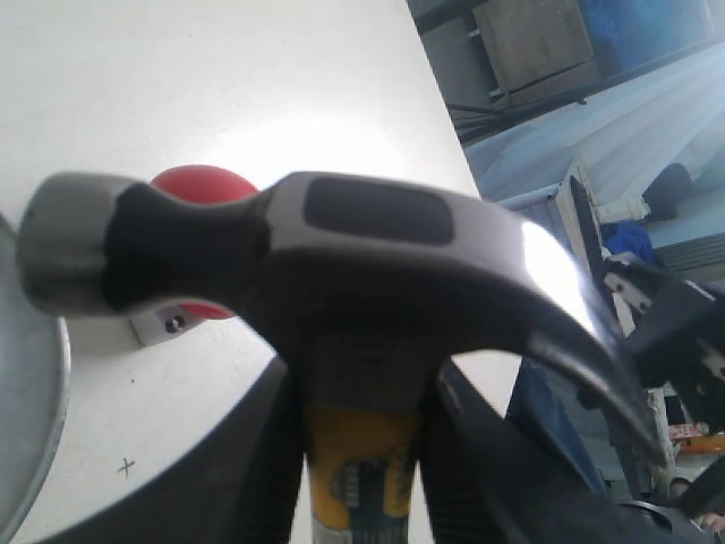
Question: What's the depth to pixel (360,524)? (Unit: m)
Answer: 0.109 m

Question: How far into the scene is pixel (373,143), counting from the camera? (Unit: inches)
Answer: 24.8 in

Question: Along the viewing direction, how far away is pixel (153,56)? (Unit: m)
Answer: 0.381 m

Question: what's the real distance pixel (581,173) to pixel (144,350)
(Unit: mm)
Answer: 2099 mm

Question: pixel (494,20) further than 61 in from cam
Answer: yes

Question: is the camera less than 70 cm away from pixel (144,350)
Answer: yes

